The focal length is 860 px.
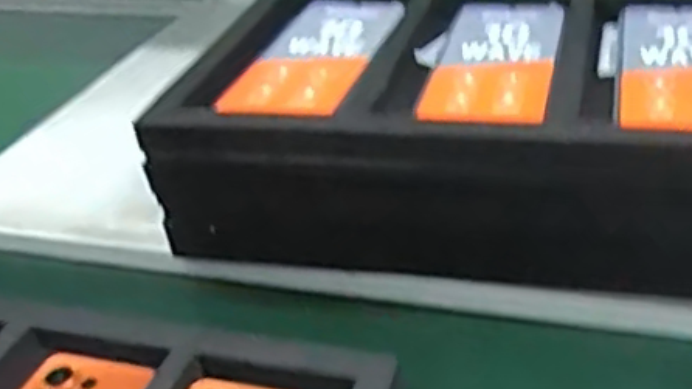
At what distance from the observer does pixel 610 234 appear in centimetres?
48.7

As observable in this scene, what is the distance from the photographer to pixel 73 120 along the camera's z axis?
82.7cm

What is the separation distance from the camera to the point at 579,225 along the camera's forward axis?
19.15 inches

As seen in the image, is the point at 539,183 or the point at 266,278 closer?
the point at 539,183

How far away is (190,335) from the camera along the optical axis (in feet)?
1.784

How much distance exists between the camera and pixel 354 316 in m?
0.554

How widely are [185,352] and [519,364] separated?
19.5 centimetres

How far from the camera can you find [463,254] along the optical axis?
20.82 inches

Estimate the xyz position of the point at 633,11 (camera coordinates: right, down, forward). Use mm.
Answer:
(197, -126, 568)

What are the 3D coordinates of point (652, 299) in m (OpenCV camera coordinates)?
(0.187, 0.065, 0.510)

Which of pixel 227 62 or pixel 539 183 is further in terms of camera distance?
pixel 227 62

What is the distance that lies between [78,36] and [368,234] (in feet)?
2.510

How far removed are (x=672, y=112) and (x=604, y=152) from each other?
0.055 m

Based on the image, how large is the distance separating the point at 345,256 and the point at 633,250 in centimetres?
18.5

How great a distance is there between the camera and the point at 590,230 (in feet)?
1.599

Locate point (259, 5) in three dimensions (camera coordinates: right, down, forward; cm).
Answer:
(-6.2, -13.9, 64.0)

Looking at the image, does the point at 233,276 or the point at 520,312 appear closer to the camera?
the point at 520,312

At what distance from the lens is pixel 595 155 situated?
44.1cm

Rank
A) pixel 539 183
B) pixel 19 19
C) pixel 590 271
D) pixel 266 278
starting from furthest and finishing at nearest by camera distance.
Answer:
pixel 19 19 > pixel 266 278 > pixel 590 271 > pixel 539 183

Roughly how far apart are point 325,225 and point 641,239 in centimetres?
19.4

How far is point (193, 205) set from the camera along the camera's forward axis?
21.73 inches

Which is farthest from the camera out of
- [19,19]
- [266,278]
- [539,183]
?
[19,19]

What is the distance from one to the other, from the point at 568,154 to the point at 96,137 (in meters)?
0.534
